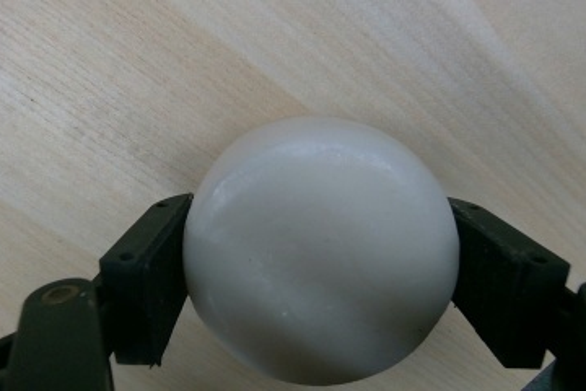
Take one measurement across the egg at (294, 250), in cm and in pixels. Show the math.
True size ≈ 6.2 cm
Edges: (184, 250), (458, 250)
Size in the image = 458 - 184 = 274 px
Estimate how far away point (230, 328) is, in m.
0.081
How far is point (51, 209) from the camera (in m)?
0.116
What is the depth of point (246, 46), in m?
0.103
